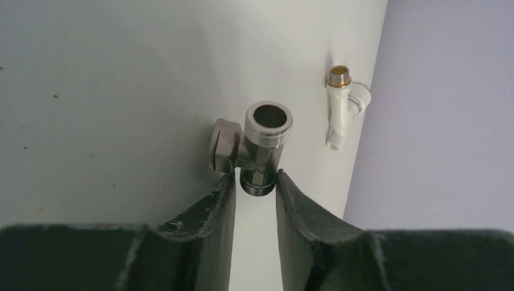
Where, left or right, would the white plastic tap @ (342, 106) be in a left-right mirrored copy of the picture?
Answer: left
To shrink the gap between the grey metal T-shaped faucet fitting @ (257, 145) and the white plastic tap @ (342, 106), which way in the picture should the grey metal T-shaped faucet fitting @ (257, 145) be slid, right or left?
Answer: right
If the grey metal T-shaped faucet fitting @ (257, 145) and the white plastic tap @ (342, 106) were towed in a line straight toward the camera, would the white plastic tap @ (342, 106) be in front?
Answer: no
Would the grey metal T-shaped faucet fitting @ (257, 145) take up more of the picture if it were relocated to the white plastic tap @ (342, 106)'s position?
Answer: no
